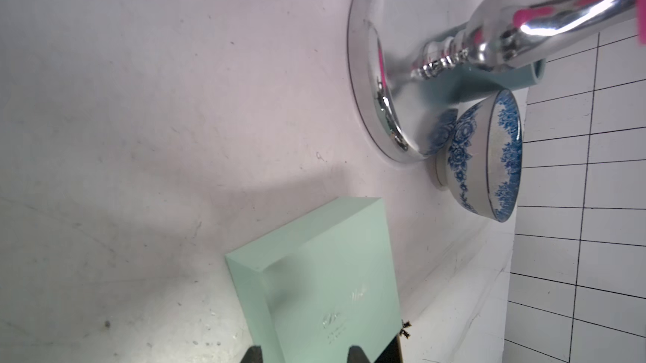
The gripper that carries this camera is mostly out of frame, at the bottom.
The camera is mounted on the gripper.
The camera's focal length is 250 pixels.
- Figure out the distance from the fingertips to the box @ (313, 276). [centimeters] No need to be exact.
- 4 cm.
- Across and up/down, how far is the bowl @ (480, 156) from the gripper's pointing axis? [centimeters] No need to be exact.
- Right by 16 cm / up by 3 cm.
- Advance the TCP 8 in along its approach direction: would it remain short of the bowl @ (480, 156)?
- No.
